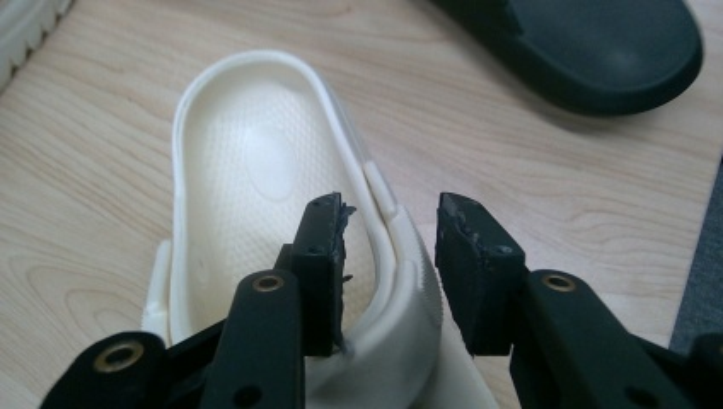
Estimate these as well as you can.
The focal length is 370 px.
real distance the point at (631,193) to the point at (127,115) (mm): 288
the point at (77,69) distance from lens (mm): 245
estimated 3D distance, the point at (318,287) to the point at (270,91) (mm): 132
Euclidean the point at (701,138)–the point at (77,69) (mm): 370
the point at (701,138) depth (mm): 186
